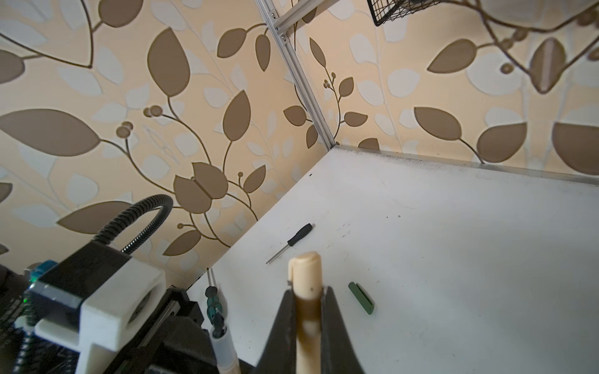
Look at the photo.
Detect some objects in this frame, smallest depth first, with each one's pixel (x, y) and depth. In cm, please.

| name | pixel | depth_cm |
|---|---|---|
| green rectangular block | [368, 305] | 34.6 |
| green screwdriver | [214, 306] | 48.5 |

